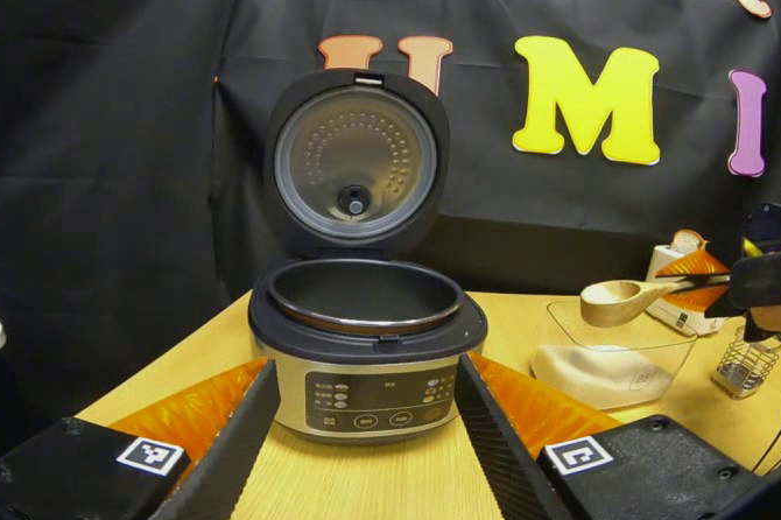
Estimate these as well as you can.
Operator: In the image, should the rice cooker move up or down to reach the lid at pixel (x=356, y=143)?
Robot: Up.
Operator: The rice cooker is fixed. To meet it, should the lid go farther from the camera or closer to the camera? Reply with one of those two words.
Robot: Closer.
Operator: Does the lid exceed the width that fits between gripper fingers opened to 3 inches? (Y/N)
Robot: Y.
